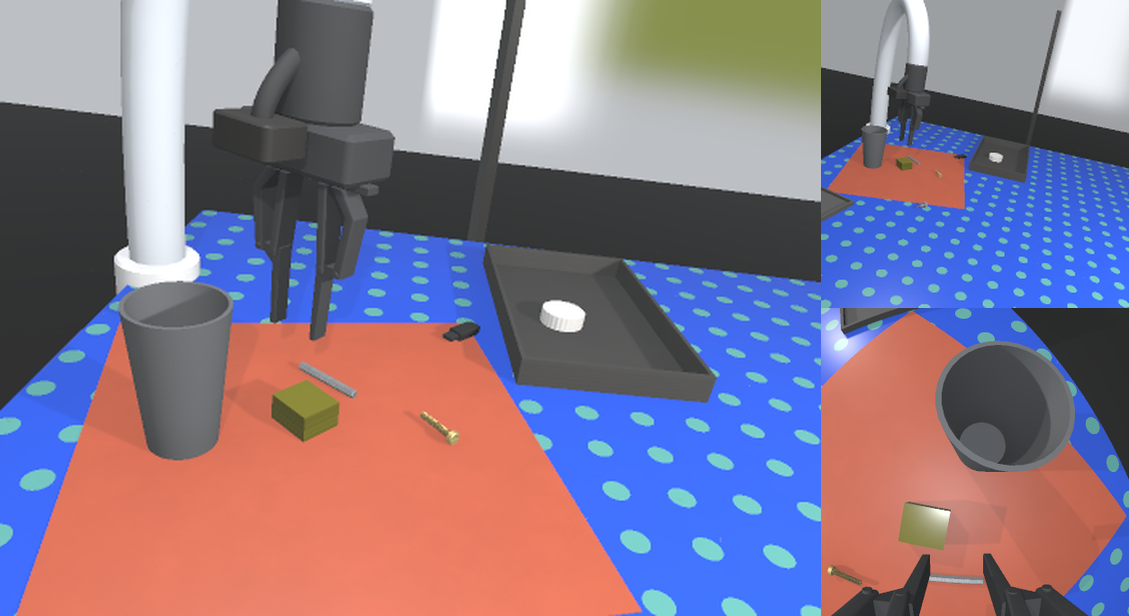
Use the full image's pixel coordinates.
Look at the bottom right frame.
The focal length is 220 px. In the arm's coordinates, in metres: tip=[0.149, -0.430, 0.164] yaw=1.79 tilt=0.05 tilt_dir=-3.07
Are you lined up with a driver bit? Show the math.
Driver bit: at (956, 579)
Going straight down, the gripper lands at: (955, 542)
Error right in the picture ~ 0.000 m
Error up in the picture ~ -0.036 m
Picture right, in the arm's axes = (cos(yaw), sin(yaw)) = (cos(1.79), sin(1.79)) = (-0.217, 0.976)
Picture up, in the arm's axes = (-sin(yaw), cos(yaw)) = (-0.976, -0.217)
Move = error right * picture right + error up * picture up = 0.000 * (-0.217, 0.976) + (-0.036) * (-0.976, -0.217) = (0.035, 0.008) m
Target = tip + move = (0.149, -0.430) + (0.035, 0.008) = (0.184, -0.422) m
Distance to move = sqrt(0.035**2 + 0.008**2) = 0.036 m
Lined up (within 0.02 m)? 0.036 >= 0.02, so no
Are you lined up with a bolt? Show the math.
Bolt: at (842, 575)
Going straight down, the gripper lands at: (955, 542)
Error right in the picture ~ -0.118 m
Error up in the picture ~ -0.039 m
Picture right, in the arm's axes = (cos(yaw), sin(yaw)) = (cos(1.79), sin(1.79)) = (-0.217, 0.976)
Picture up, in the arm's axes = (-sin(yaw), cos(yaw)) = (-0.976, -0.217)
Move = error right * picture right + error up * picture up = -0.118 * (-0.217, 0.976) + (-0.039) * (-0.976, -0.217) = (0.064, -0.107) m
Target = tip + move = (0.149, -0.430) + (0.064, -0.107) = (0.213, -0.537) m
Distance to move = sqrt(0.064**2 + (-0.107)**2) = 0.125 m
Lined up (within 0.02 m)? 0.125 >= 0.02, so no
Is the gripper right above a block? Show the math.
Block: at (924, 525)
Going straight down, the gripper lands at: (955, 542)
Error right in the picture ~ -0.027 m
Error up in the picture ~ 0.020 m
Picture right, in the arm's axes = (cos(yaw), sin(yaw)) = (cos(1.79), sin(1.79)) = (-0.217, 0.976)
Picture up, in the arm's axes = (-sin(yaw), cos(yaw)) = (-0.976, -0.217)
Move = error right * picture right + error up * picture up = -0.027 * (-0.217, 0.976) + 0.020 * (-0.976, -0.217) = (-0.014, -0.031) m
Target = tip + move = (0.149, -0.430) + (-0.014, -0.031) = (0.135, -0.461) m
Distance to move = sqrt((-0.014)**2 + (-0.031)**2) = 0.034 m
Lined up (within 0.02 m)? 0.034 >= 0.02, so no
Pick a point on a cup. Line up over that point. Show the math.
Cup: at (1004, 407)
Going straight down, the gripper lands at: (955, 542)
Error right in the picture ~ 0.040 m
Error up in the picture ~ 0.117 m
Picture right, in the arm's axes = (cos(yaw), sin(yaw)) = (cos(1.79), sin(1.79)) = (-0.217, 0.976)
Picture up, in the arm's axes = (-sin(yaw), cos(yaw)) = (-0.976, -0.217)
Move = error right * picture right + error up * picture up = 0.040 * (-0.217, 0.976) + 0.117 * (-0.976, -0.217) = (-0.123, 0.014) m
Target = tip + move = (0.149, -0.430) + (-0.123, 0.014) = (0.026, -0.416) m
Distance to move = sqrt((-0.123)**2 + 0.014**2) = 0.124 m
Already lined up (within 0.02 m)? 0.124 >= 0.02, so no
